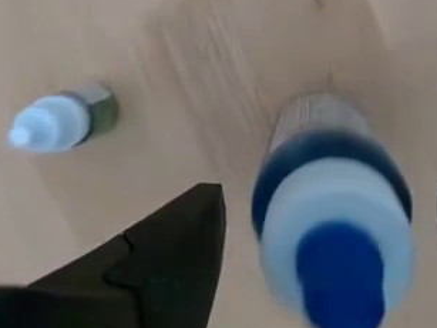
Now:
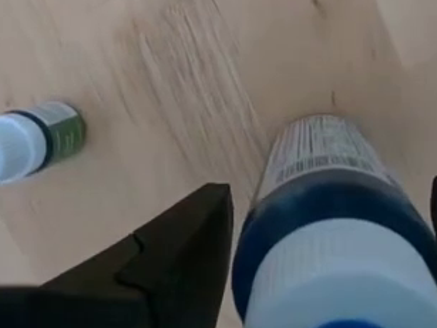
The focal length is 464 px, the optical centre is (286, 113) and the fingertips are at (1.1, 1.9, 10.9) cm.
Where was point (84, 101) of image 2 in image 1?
[117, 84]
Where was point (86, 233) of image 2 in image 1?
[120, 197]
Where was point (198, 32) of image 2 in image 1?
[213, 23]
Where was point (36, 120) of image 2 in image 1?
[81, 99]
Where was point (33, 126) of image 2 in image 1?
[79, 104]
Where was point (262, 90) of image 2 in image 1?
[268, 71]
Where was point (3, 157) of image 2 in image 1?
[59, 129]
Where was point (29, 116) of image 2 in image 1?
[75, 96]
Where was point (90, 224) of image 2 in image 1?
[124, 189]
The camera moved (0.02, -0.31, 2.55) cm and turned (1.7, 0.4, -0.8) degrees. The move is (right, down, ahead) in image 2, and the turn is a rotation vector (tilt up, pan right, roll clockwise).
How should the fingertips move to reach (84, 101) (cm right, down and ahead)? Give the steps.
Same point in image 1: (117, 84)
Lens distortion: small
Without the rotation = (117, 84) rotated by (-1.7, -0.4, 0.8) degrees = (114, 95)
Disparity in x = 114 - 84 = 30 px
Pixels from centre = 114 - 286 = -172 px
Depth = (focal length * move right - pixels from centre * move ahead) / disparity = (464 * 0.02 - (-172) * 2.55) / 30 = (9.28 - (-438.6)) / 30 = 447.88 / 30 = 14.9 cm
Right of the camera = (x - centre x) * depth / focal length = (84 - 286) * 14.9 / 464 = -6.5 cm
Down from the camera = (y - centre y) * depth / focal length = (101 - 113) * 14.9 / 464 = -0.4 cm
Offset = (right, down, depth) - fingertips = (-6.5, -0.4, 14.9) - (1.1, 1.9, 10.9) = (-7.6, -2.3, 4.0) cm
If I closed now, would that point be between the fingertips? no
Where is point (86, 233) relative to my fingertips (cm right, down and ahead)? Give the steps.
Same point in image 1: (120, 197)
Lens distortion: small
Without the rotation = (120, 197) rotated by (-1.7, -0.4, 0.8) degrees = (114, 209)
Disparity in x = 114 - 86 = 28 px
Pixels from centre = 114 - 286 = -172 px
Depth = (focal length * move right - pixels from centre * move ahead) / disparity = (464 * 0.02 - (-172) * 2.55) / 28 = (9.28 - (-438.6)) / 28 = 447.88 / 28 = 16.0 cm
Right of the camera = (x - centre x) * depth / focal length = (86 - 286) * 16.0 / 464 = -6.9 cm
Down from the camera = (y - centre y) * depth / focal length = (233 - 113) * 16.0 / 464 = 4.1 cm
Offset = (right, down, depth) - fingertips = (-6.9, 4.1, 16.0) - (1.1, 1.9, 10.9) = (-8.0, 2.2, 5.1) cm
If I closed now, would that point be between the fingertips? no
